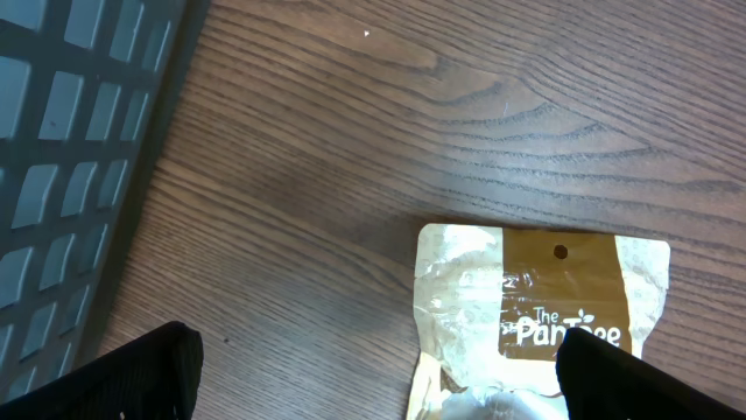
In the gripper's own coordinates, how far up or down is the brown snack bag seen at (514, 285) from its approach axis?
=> The TCP, moving up or down in the end effector's frame to center on the brown snack bag seen at (514, 285), needs to go 0.044 meters down.
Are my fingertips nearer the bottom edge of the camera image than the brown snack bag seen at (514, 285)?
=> Yes.
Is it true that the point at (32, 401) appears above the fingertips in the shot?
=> No.
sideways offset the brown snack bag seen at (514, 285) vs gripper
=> Measured sideways from the fingers, the position of the brown snack bag is 0.071 meters right.
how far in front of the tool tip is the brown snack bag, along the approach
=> In the gripper's forward direction, the gap from the tips to the brown snack bag measures 0.082 meters.
